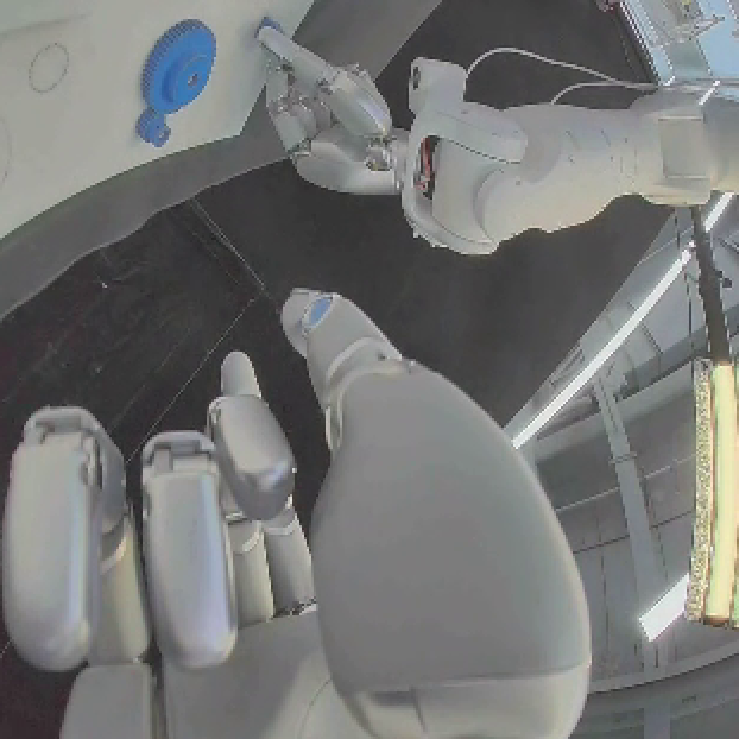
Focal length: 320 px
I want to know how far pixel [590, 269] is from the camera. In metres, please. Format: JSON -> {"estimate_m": 1.129}
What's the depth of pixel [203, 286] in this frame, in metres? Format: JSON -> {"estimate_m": 0.793}
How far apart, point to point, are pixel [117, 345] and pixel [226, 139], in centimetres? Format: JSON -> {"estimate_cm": 54.5}
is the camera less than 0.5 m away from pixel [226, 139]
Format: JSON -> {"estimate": true}
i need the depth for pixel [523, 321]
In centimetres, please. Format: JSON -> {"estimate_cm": 115.5}
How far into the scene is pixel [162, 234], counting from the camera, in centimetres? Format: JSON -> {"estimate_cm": 69.7}
